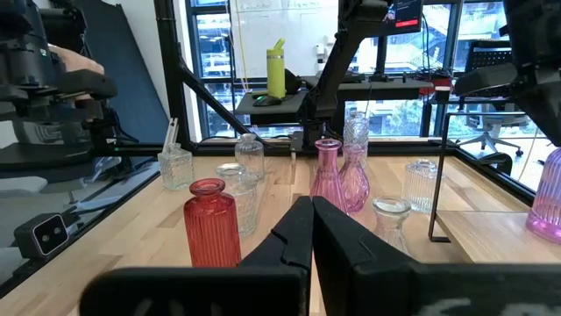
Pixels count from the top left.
**Does the point at (259, 54) lie beyond 60 inches of the camera? True or false?**
true

**Distance of the point at (379, 156) from the lens, in inches? Roughly is fine.**
30 inches

**How far does the point at (213, 19) lie from the point of view of this shot, in inches? Roughly is fine.**
131 inches

**What's the depth to the point at (112, 219), in inches? Roughly is fine.**
19 inches

